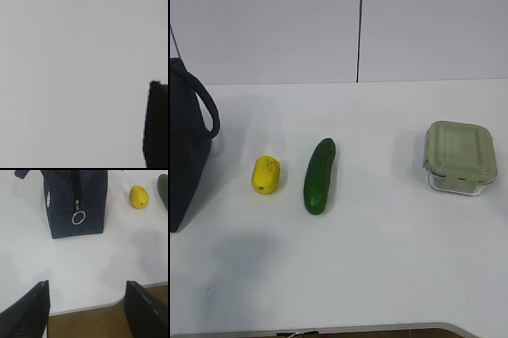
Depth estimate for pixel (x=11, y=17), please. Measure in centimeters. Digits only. 34.3
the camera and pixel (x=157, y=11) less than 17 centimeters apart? No.
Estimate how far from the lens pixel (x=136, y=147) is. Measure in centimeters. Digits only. 32.0
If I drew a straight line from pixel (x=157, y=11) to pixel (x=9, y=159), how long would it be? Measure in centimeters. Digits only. 16.3
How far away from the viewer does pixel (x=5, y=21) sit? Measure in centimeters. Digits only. 34.4
